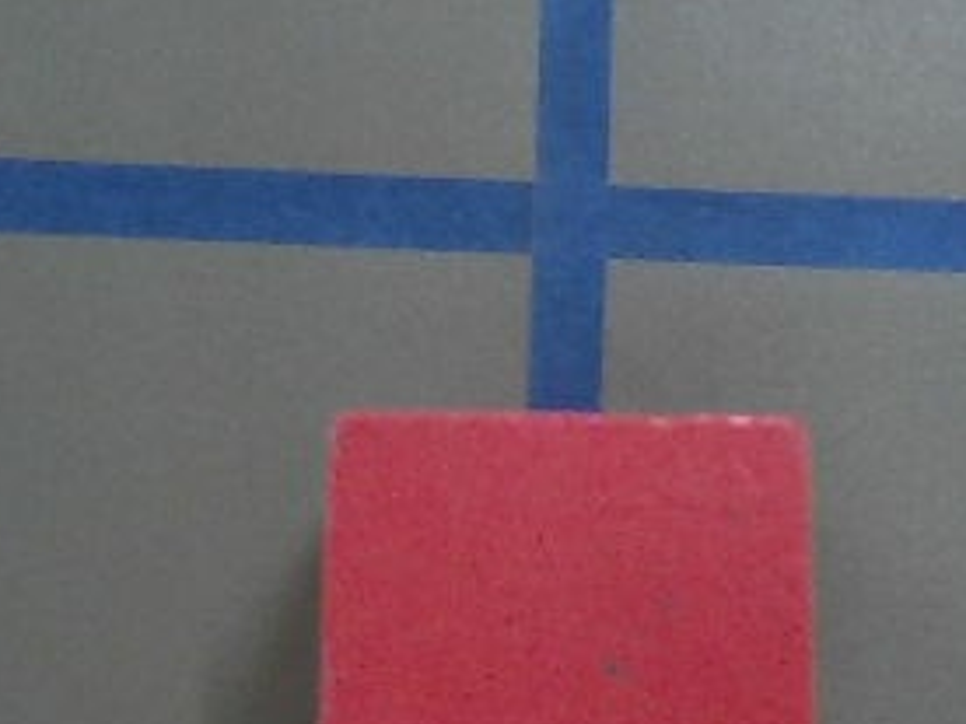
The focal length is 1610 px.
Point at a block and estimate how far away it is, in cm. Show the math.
Position in the image: (568, 596)
Edge pixels: (323, 669), (810, 669)
Apparent span = 810 - 323 = 487 px
True span: about 4.9 cm
Distance = focal length * true span / apparent span = 1610 * 4.9 / 487 = 16.2 cm
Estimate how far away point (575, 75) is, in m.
0.220
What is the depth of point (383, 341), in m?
0.215
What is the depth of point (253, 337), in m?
0.215
